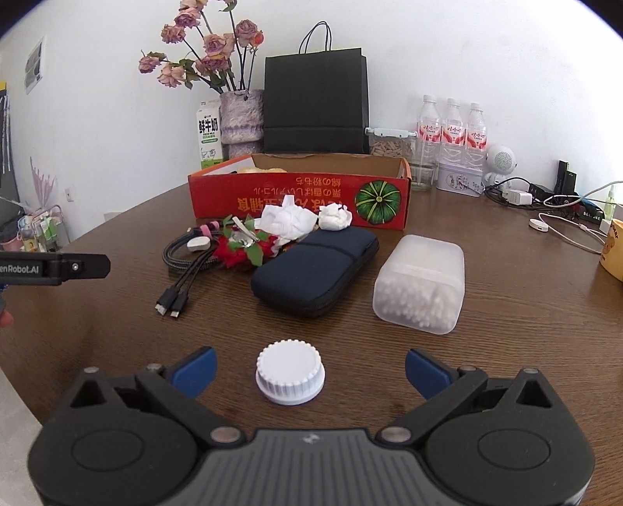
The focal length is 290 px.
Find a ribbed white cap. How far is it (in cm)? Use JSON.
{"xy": [291, 369], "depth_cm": 15.8}
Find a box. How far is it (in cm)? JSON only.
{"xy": [373, 187], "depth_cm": 34.5}
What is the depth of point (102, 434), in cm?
4.5
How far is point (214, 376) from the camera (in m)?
0.121
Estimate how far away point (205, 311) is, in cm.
23.2
